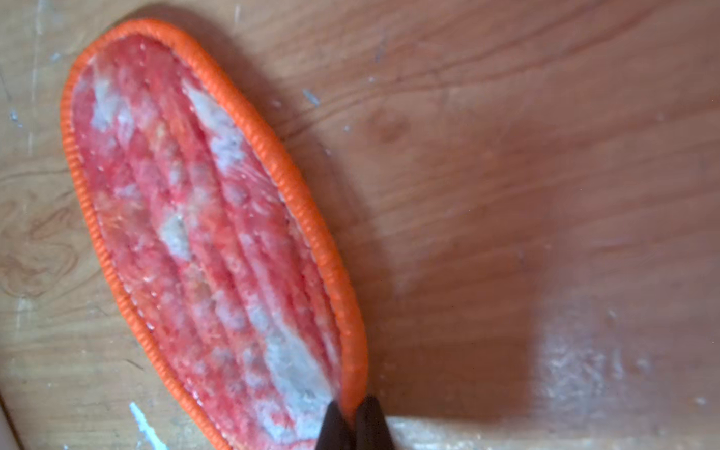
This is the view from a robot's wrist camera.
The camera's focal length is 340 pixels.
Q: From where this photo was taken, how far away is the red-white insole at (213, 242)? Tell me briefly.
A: Depth: 9.8 cm.
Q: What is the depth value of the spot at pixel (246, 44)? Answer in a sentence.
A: It's about 8.8 cm away.
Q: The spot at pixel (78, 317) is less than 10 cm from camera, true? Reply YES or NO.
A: NO.
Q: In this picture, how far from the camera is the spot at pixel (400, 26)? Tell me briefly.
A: Roughly 7.9 cm from the viewpoint.
